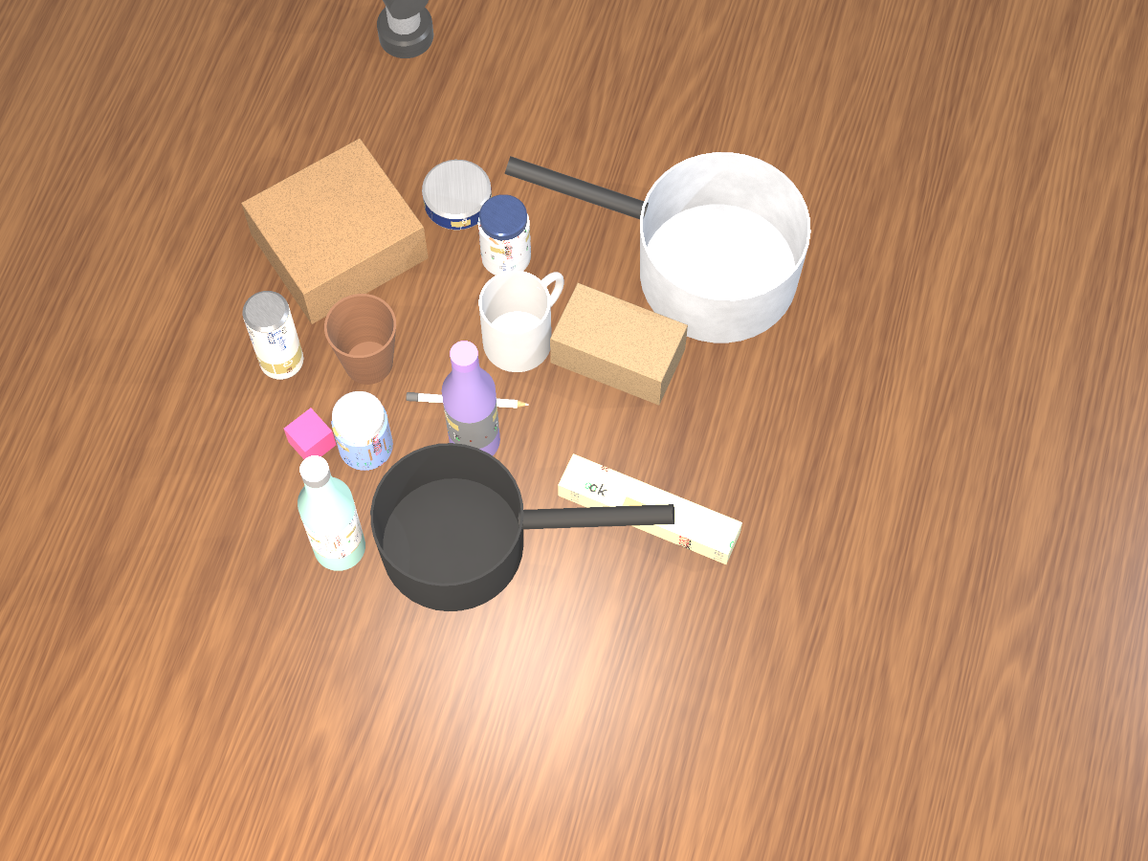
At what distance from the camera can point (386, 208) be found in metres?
2.308

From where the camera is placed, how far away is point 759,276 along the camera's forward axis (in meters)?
2.353

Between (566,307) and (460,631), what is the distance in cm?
40.2

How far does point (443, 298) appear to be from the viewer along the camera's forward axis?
2.347 meters

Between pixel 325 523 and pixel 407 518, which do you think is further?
pixel 407 518

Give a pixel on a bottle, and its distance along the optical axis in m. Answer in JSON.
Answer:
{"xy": [329, 517], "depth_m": 2.068}

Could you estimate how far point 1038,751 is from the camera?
211.8 centimetres

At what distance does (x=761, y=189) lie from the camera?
2.339 m

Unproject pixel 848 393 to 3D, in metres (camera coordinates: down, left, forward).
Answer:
(-0.044, -0.327, 2.294)

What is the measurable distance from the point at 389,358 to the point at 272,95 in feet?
1.432

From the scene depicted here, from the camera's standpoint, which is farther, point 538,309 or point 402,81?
point 402,81

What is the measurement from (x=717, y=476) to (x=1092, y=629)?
0.458 m

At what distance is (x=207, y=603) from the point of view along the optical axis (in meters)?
2.190

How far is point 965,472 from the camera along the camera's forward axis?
7.390 feet

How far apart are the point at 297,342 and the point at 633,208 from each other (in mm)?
426

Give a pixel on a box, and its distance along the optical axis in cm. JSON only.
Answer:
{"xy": [629, 491], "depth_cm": 220.7}

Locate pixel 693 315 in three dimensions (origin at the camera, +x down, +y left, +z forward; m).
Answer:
(-0.136, -0.140, 2.267)

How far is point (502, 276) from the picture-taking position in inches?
88.54
